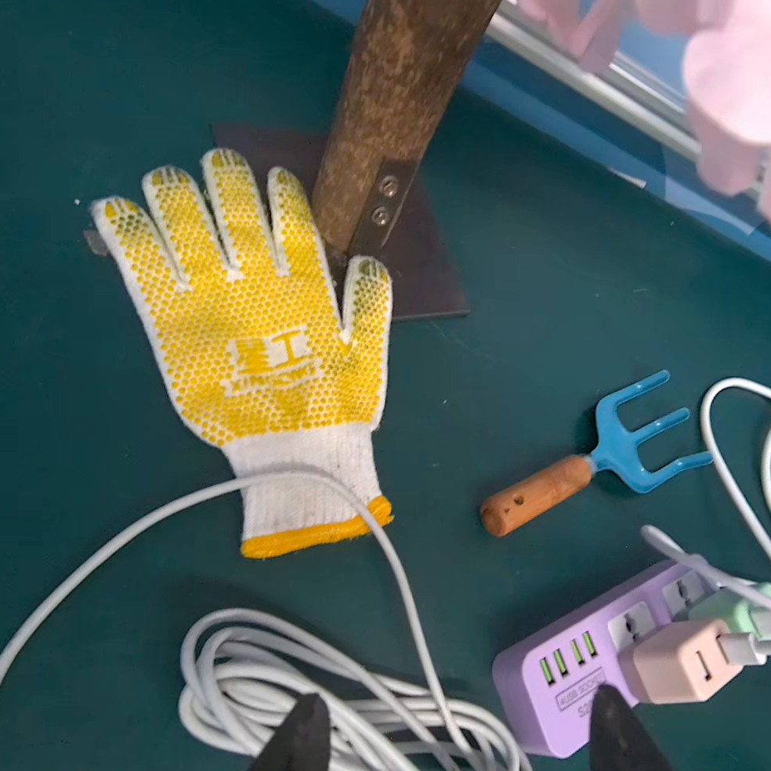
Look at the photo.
Question: Would the lilac power strip at (550, 674) survive a crop that discards the left half of the image?
Answer: yes

Question: Reading the image line by line, starting at the top like a page of text, which of the lilac power strip at (550, 674) or the blue garden fork at (519, 504) comes earlier?
Answer: the blue garden fork

Question: Within the frame, could more equal-width items be lined up side by side to the right of the lilac power strip at (550, 674) than to its left?
Answer: no

